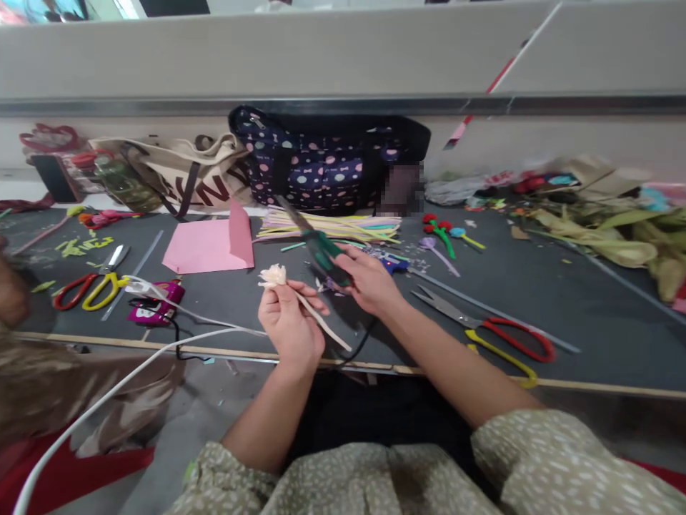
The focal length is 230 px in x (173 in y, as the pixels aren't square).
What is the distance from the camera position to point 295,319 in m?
0.241

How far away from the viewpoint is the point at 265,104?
0.465 m

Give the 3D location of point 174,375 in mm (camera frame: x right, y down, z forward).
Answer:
(-560, 524, 668)

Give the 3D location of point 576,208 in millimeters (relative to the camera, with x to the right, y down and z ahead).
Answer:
(532, -153, 631)

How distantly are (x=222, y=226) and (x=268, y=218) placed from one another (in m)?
0.123

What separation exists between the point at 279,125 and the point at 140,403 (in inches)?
41.94

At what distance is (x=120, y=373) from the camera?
521 mm

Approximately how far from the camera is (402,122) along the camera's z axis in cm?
45.5

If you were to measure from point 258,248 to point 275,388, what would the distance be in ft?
1.233

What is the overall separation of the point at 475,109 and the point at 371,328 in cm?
57.5

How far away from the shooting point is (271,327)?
9.59 inches

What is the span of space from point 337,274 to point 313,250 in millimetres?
50

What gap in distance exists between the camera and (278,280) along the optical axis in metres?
0.237

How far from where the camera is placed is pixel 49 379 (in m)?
0.421

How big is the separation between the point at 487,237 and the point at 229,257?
596mm

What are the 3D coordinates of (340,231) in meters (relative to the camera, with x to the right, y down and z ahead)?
(-0.010, -0.078, 0.520)

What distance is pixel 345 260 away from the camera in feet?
1.052

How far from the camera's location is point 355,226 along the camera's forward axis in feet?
1.706
